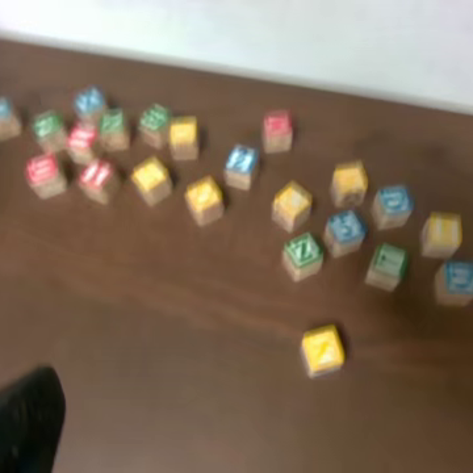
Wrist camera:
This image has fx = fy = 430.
> What is the distance that the fingertips are from the yellow cube @ [347, 189] (cm)?
38.8
> Please report the distance between the fingertips and the red-faced cube @ [96, 181]. Use cm.
43.0
> Please report the distance between the fingertips and the block @ [321, 347]. Use cm.
29.7
